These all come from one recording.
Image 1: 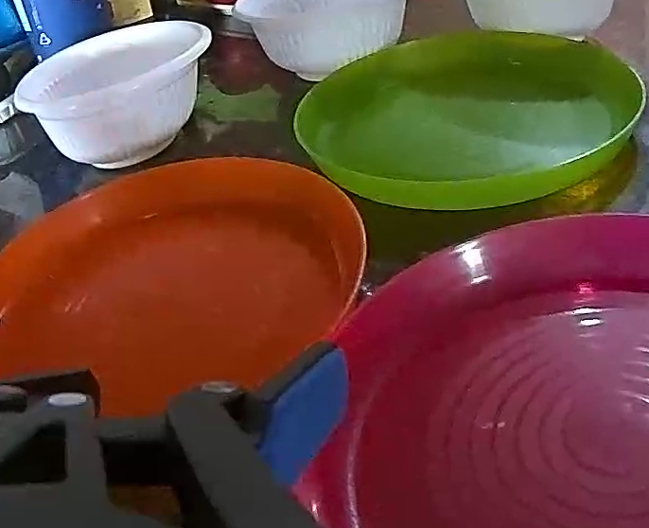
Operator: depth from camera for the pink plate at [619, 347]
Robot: about 21.6cm
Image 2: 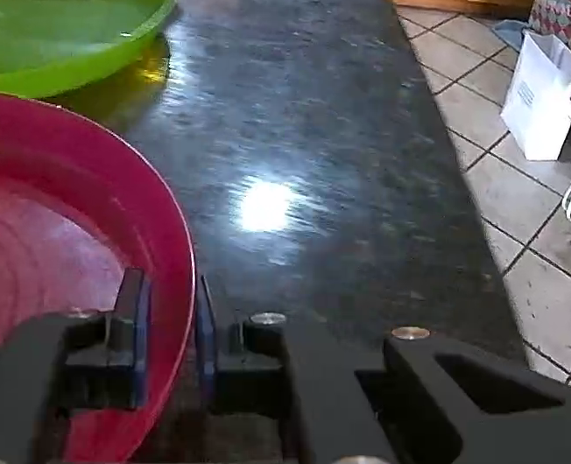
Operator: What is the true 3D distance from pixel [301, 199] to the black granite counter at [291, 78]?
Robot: about 8.7cm
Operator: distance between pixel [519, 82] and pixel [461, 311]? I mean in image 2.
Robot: about 208.4cm
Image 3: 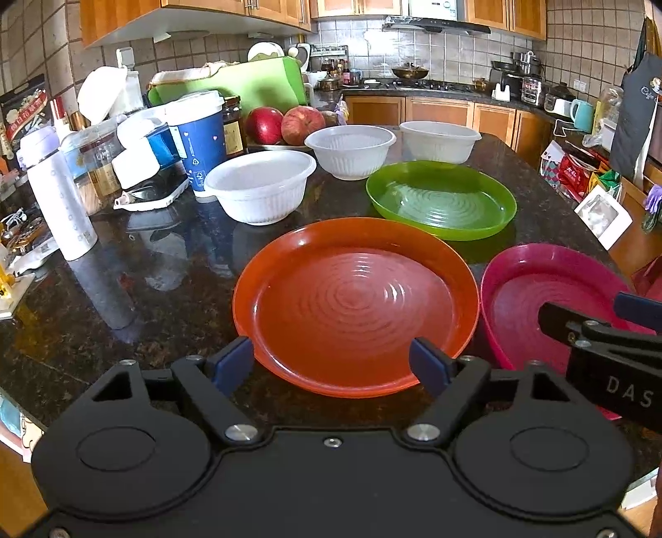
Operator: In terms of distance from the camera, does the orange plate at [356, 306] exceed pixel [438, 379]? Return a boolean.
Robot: true
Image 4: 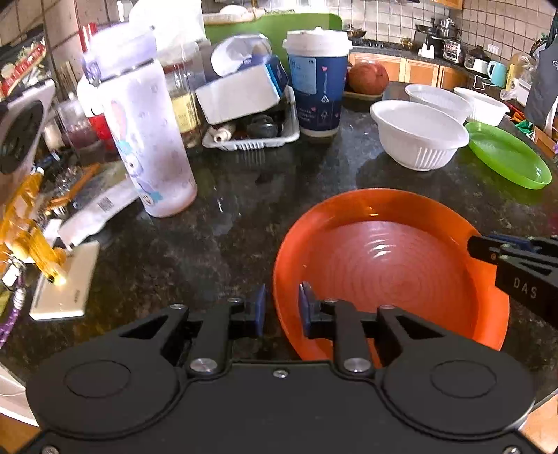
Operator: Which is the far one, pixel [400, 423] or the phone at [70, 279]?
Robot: the phone at [70, 279]
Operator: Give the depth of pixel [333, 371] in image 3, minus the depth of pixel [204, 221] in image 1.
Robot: -14.6cm
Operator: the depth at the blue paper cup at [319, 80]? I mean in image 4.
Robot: about 29.3cm
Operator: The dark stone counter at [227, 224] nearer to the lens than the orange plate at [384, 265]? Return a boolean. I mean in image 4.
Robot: false
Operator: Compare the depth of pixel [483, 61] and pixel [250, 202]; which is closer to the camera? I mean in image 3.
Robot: pixel [250, 202]
